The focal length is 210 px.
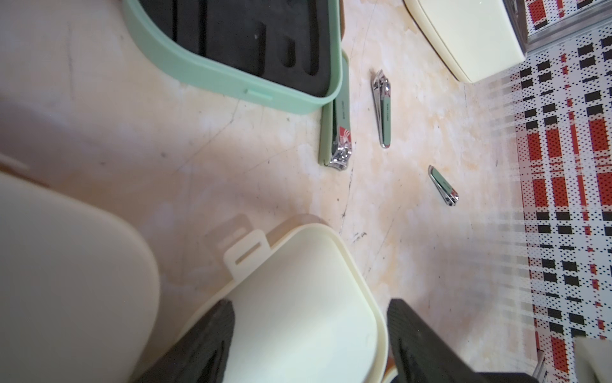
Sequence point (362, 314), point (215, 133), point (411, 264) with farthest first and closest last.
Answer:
1. point (411, 264)
2. point (362, 314)
3. point (215, 133)

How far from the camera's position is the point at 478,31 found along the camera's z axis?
232 mm

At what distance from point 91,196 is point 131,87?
0.041m

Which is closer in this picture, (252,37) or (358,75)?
(252,37)

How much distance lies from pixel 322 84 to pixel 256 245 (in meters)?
0.093

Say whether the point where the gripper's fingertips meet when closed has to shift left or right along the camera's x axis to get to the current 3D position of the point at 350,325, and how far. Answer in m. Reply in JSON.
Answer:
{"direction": "right", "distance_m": 0.028}

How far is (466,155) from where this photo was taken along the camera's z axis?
0.311 m

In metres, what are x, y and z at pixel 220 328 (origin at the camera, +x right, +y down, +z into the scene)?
(-0.034, 0.051, 0.084)

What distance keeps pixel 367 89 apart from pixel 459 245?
0.222m

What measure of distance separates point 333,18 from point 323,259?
0.460ft

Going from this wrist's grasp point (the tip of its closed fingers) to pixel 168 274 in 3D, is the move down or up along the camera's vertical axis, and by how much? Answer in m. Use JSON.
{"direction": "up", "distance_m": 0.018}

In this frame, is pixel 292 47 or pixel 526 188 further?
pixel 526 188

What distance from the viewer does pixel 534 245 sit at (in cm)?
55.3

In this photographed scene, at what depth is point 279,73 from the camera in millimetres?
109

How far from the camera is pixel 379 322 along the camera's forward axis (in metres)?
0.158

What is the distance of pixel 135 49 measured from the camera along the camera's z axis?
0.085 metres

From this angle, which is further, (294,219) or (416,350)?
(294,219)

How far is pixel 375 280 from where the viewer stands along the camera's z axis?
16.4cm

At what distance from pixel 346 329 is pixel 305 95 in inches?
5.39

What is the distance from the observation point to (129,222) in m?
0.080

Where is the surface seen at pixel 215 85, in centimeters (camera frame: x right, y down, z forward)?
(-4.1, -4.3, 9.6)

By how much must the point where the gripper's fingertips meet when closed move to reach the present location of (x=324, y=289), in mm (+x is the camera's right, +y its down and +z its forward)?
(10, 7, 37)

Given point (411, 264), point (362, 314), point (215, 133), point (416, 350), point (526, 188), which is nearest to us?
point (416, 350)

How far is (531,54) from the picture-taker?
0.583m

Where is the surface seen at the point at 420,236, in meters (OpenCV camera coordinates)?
(0.111, 0.044, 0.212)

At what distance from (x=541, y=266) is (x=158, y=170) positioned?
81.7 centimetres

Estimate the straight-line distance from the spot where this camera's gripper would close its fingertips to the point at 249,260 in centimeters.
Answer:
3.6
